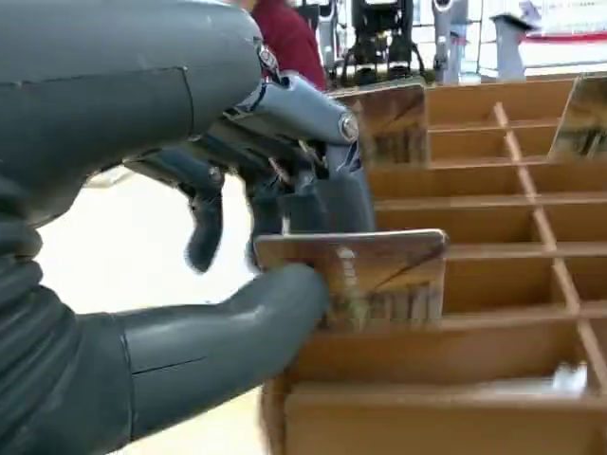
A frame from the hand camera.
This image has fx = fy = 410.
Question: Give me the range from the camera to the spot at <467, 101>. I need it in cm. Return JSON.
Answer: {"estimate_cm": 23.3}

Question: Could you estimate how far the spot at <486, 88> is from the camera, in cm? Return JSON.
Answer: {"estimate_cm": 22.7}

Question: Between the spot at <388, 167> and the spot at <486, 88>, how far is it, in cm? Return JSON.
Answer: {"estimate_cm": 8.4}

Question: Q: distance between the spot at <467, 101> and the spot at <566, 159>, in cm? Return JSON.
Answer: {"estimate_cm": 6.9}

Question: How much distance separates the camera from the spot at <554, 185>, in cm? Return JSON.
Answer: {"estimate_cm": 18.8}

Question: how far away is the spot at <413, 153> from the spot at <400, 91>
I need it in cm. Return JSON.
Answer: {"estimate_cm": 3.1}

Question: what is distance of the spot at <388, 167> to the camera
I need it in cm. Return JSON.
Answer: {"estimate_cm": 20.1}

